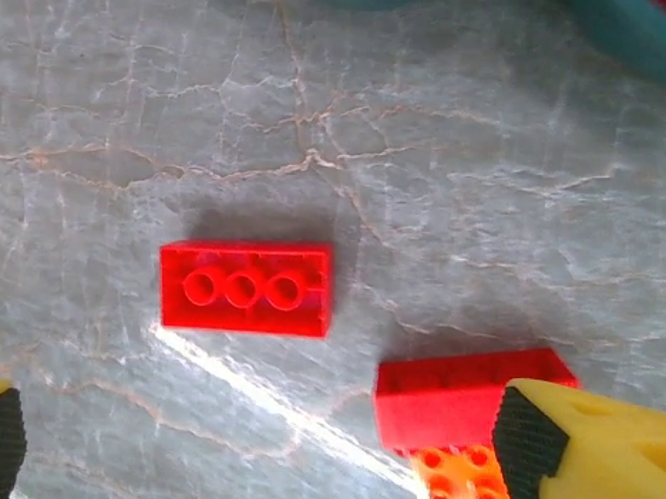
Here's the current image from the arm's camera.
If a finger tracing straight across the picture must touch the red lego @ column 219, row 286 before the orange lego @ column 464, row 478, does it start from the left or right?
left

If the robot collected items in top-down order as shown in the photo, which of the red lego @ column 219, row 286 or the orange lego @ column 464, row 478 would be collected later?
the orange lego

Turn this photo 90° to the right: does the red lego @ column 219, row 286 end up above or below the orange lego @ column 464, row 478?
above

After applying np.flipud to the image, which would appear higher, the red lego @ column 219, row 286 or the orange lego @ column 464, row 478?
the orange lego

